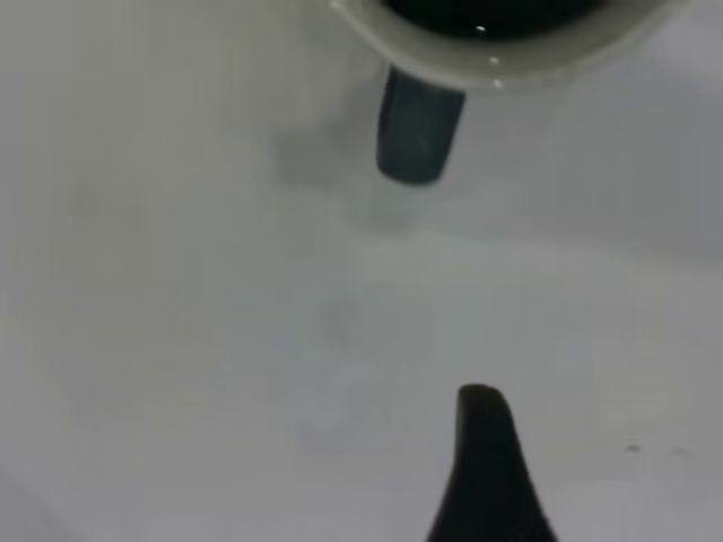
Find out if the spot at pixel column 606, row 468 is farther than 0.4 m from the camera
no
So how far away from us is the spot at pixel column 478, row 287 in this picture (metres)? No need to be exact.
0.28 m.
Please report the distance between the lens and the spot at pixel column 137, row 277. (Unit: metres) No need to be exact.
Somewhere near 0.29 m.
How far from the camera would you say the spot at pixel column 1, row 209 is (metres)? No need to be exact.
The camera is 0.28 m from the spot at pixel column 1, row 209.
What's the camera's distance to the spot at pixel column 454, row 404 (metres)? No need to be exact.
It's about 0.32 m away.
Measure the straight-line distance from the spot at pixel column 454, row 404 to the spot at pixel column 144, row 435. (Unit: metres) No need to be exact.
They're about 0.15 m apart.
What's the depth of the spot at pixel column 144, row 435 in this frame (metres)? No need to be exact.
The depth is 0.34 m.
